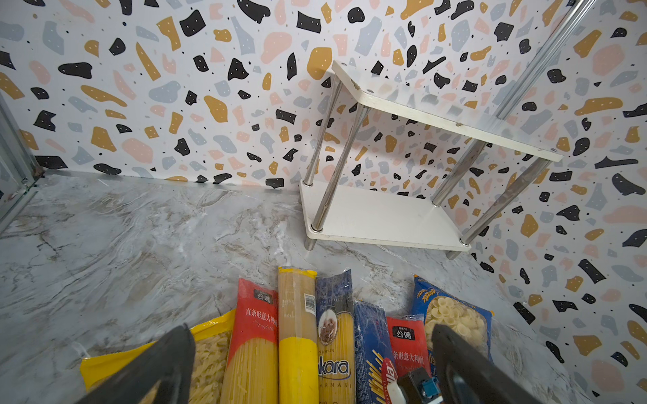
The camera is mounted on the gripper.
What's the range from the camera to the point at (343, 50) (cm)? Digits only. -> 51
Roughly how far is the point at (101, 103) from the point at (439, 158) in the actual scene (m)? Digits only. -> 0.94
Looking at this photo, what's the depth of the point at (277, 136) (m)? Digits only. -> 0.60
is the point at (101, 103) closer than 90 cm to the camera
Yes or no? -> yes
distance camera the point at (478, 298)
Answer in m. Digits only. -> 0.62
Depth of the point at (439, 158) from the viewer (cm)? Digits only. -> 82
